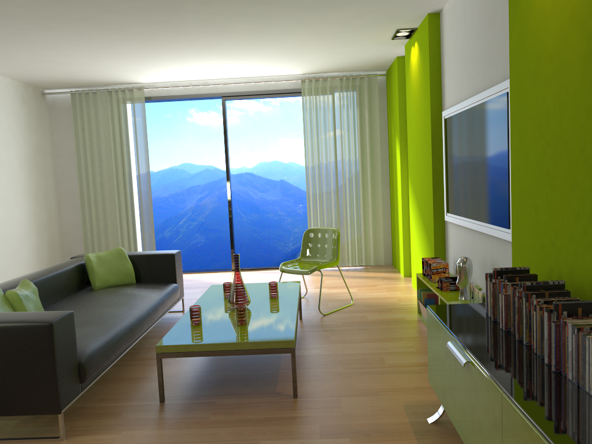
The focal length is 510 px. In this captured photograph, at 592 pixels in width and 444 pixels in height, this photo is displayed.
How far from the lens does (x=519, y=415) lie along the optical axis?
1.47 meters

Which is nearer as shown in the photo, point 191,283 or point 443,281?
point 443,281

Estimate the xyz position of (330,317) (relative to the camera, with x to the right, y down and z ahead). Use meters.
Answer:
(0.32, 0.86, 4.66)

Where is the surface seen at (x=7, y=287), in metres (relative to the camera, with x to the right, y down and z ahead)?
(-1.98, 0.45, 3.53)

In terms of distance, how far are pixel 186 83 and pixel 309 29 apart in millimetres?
2779

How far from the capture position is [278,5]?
13.3 ft

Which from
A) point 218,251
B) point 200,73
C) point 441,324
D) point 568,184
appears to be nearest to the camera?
point 568,184

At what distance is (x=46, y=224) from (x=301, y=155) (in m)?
7.42

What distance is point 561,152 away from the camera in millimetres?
2198

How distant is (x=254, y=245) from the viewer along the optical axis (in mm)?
13418

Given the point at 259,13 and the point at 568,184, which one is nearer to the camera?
the point at 568,184

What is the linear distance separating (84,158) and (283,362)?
15.8 feet

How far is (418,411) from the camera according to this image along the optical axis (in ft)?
9.00

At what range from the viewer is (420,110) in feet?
16.1

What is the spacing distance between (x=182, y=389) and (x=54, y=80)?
488 cm

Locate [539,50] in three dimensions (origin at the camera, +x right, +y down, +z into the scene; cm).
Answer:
(112, -79, 236)

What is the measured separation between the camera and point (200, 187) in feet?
43.1

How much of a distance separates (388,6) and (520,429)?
11.8 feet

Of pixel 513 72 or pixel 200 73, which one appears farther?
pixel 200 73

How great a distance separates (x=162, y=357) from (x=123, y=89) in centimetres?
494

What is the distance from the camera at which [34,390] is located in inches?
101

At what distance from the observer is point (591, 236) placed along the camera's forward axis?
1993mm

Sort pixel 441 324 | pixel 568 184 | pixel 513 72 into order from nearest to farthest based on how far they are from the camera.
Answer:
1. pixel 568 184
2. pixel 441 324
3. pixel 513 72
